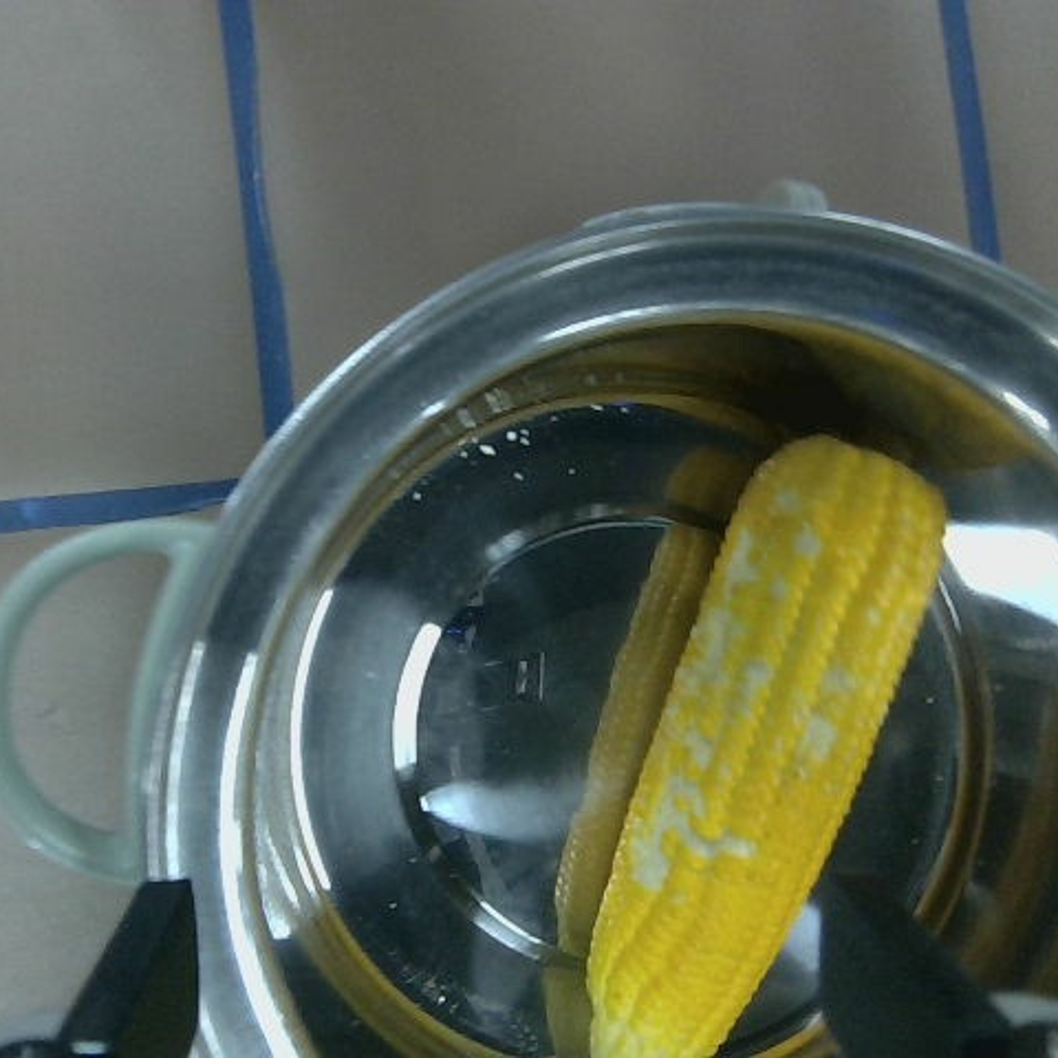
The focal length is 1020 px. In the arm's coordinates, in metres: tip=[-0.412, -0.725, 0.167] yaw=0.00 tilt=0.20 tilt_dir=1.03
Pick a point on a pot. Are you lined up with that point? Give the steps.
Pot: at (378, 660)
Where the gripper would land: (421, 759)
Offset right in the image ≈ -0.013 m
Offset up in the image ≈ 0.029 m
Image right, in the arm's axes = (cos(yaw), sin(yaw)) = (cos(0.00), sin(0.00)) = (1.000, 0.000)
Image up, in the arm's axes = (-sin(yaw), cos(yaw)) = (0.000, 1.000)
Move = offset right * image right + offset up * image up = -0.013 * (1.000, 0.000) + 0.029 * (0.000, 1.000) = (-0.013, 0.029) m
Goal = tip + move = (-0.412, -0.725) + (-0.013, 0.029) = (-0.425, -0.696) m
Length of the move = sqrt((-0.013)^2 + 0.029^2) = 0.032 m
Lined up (within 0.02 m)? 0.032 >= 0.02, so no
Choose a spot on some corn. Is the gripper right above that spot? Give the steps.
Corn: at (818, 594)
Where the gripper would land: (421, 759)
Offset right in the image ≈ 0.088 m
Offset up in the image ≈ 0.046 m
Image right, in the arm's axes = (cos(yaw), sin(yaw)) = (cos(0.00), sin(0.00)) = (1.000, 0.000)
Image up, in the arm's axes = (-sin(yaw), cos(yaw)) = (0.000, 1.000)
Move = offset right * image right + offset up * image up = 0.088 * (1.000, 0.000) + 0.046 * (0.000, 1.000) = (0.088, 0.046) m
Goal = tip + move = (-0.412, -0.725) + (0.088, 0.046) = (-0.324, -0.679) m
Length of the move = sqrt(0.088^2 + 0.046^2) = 0.099 m
Lined up (within 0.02 m)? 0.099 >= 0.02, so no
